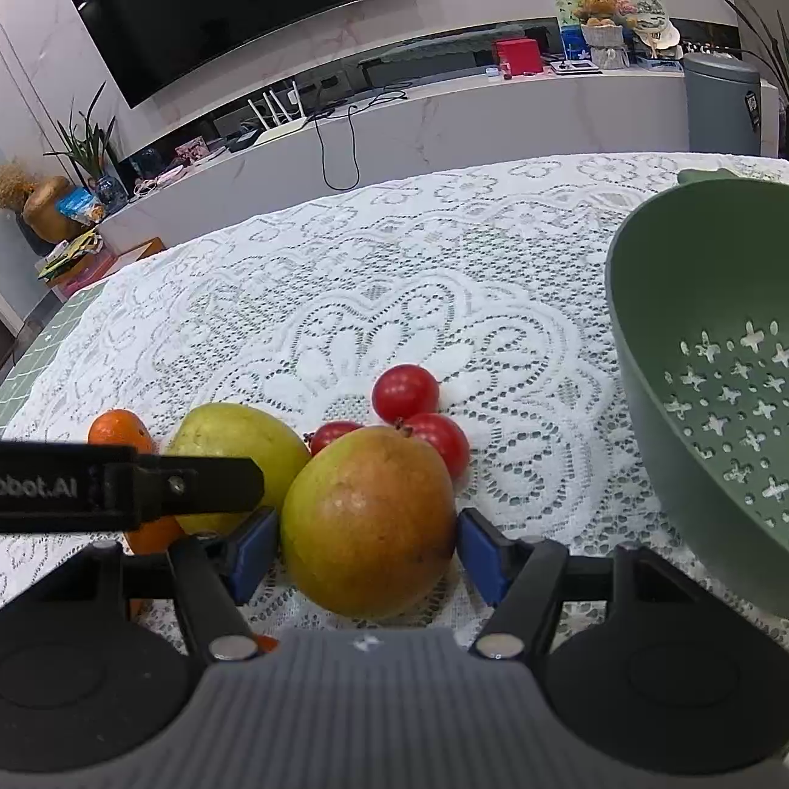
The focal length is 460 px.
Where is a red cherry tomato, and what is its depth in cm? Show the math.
Position in the image: (406, 390)
Edges: (372, 401), (437, 382)
Apparent size = √((437 - 372)² + (401 - 382)²) = 68 px
Physical size ≈ 3.2 cm
Distance from the camera = focal length · physical size / apparent size = 460 · 3.2 / 68 = 21.6 cm
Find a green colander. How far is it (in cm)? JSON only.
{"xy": [733, 280], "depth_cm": 16.0}
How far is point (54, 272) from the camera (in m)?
1.713
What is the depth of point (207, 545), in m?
0.098
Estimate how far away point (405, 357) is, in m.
0.258
